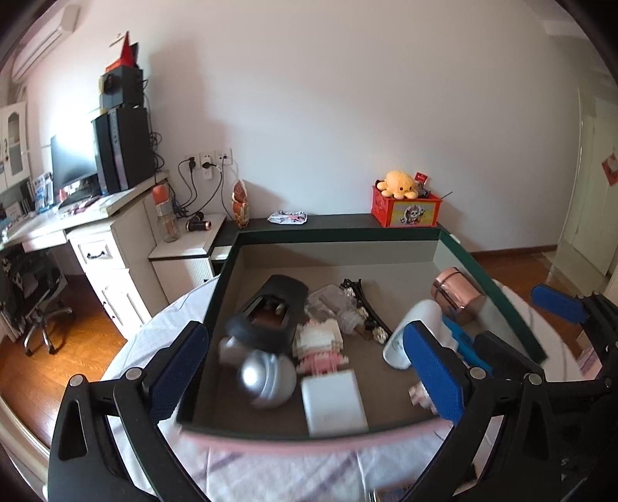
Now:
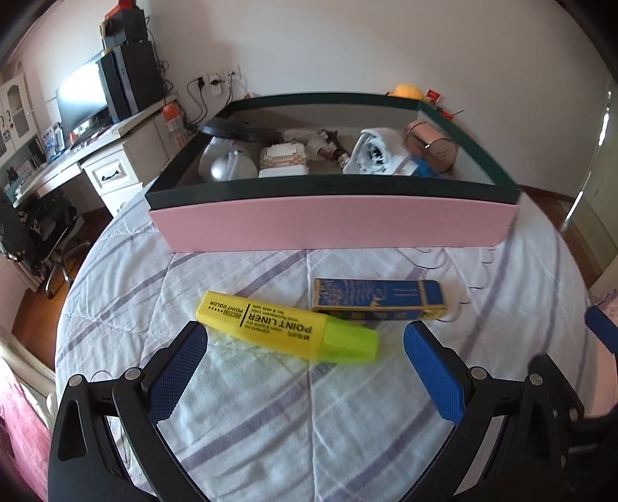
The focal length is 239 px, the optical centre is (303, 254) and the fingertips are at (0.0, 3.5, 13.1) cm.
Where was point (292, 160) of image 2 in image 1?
[330, 350]
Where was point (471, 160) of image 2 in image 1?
[499, 315]
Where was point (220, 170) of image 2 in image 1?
[255, 377]
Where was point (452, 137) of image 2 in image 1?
[482, 288]
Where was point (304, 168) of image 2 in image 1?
[353, 385]
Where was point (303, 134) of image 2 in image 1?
[329, 292]
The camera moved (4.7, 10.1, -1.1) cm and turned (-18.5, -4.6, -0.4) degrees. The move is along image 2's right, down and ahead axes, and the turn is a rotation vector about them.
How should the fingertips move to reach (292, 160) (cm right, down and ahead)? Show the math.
Match in image 1: (330, 350)
Lens distortion: too large to triangulate
Depth ~ 20.2 cm
Right of the camera ~ -1.0 cm
Down from the camera ~ -8.4 cm
Offset = (right, down, depth) - fingertips = (-1.0, -8.4, 20.2) - (0.0, 3.5, 13.1) = (-1.0, -11.9, 7.1) cm
Would closing now pinch that exact spot? no
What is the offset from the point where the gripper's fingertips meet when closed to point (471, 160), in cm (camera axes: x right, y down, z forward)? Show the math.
Match in image 1: (499, 315)
Lens distortion: too large to triangulate
Depth ~ 17.9 cm
Right of the camera ~ 16.6 cm
Down from the camera ~ -9.3 cm
Offset = (right, down, depth) - fingertips = (16.6, -9.3, 17.9) - (0.0, 3.5, 13.1) = (16.6, -12.8, 4.8) cm
Would closing now pinch that exact spot? no
